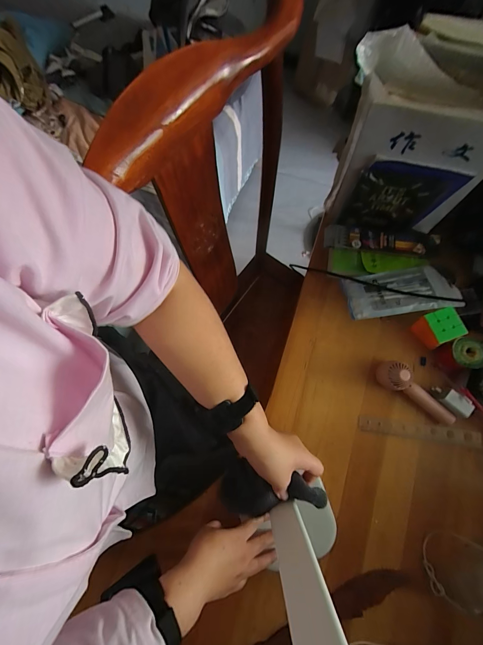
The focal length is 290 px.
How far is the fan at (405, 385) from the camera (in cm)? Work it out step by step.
Endpoints: (376, 366), (455, 418)
True size ≈ 17.1 cm
Size in pixels = √((455 - 376)² + (418 - 366)²) = 95 px
Depth = focal length × true size / size in pixels = 290 × 17.1 / 95 = 52.2 cm
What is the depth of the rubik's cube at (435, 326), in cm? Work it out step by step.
Endpoints: (415, 337), (460, 317)
True size ≈ 9.1 cm
Size in pixels = √((460 - 415)² + (337 - 317)²) = 49 px
Depth = focal length × true size / size in pixels = 290 × 9.1 / 49 = 53.9 cm
